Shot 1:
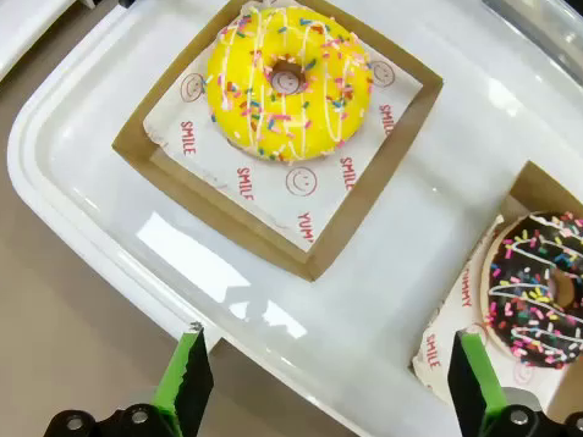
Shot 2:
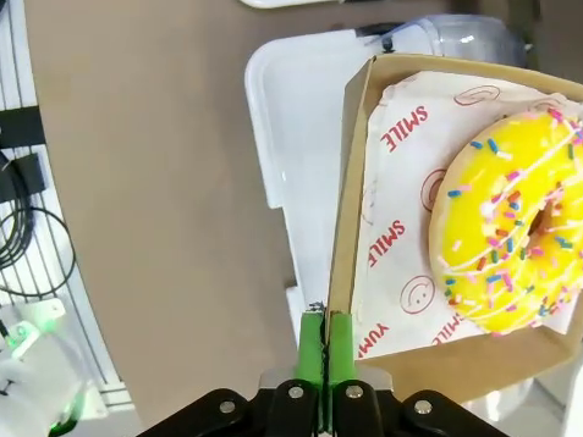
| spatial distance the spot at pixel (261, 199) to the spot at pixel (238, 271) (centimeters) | 9.0 |
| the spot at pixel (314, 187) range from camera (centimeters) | 50.1 |
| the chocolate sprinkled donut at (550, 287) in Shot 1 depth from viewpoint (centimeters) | 21.5 |
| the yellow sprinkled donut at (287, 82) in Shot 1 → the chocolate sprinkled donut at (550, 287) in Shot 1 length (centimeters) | 19.1 |
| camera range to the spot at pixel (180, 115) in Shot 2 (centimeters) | 47.0 |
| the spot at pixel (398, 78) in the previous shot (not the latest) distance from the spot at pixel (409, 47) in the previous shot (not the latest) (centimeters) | 3.9 |
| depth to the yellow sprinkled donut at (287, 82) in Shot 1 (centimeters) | 24.8 |
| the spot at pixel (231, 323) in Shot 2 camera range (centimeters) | 53.4 |
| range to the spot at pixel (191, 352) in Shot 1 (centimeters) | 12.4 |
